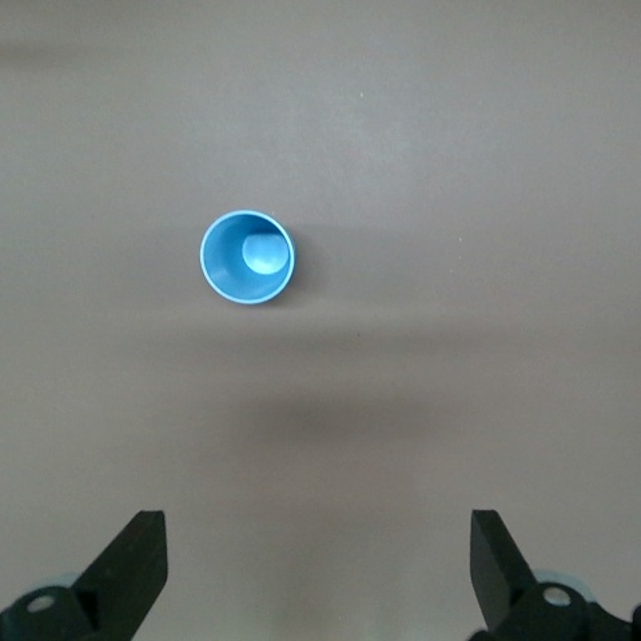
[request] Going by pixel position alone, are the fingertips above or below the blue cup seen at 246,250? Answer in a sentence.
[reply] In the image, the fingertips are below the blue cup seen at 246,250.
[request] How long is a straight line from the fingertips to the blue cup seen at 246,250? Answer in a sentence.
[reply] The straight-line distance between the gripper tips and the blue cup seen at 246,250 is 41 cm.
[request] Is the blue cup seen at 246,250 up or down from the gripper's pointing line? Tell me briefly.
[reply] Move the gripper up.
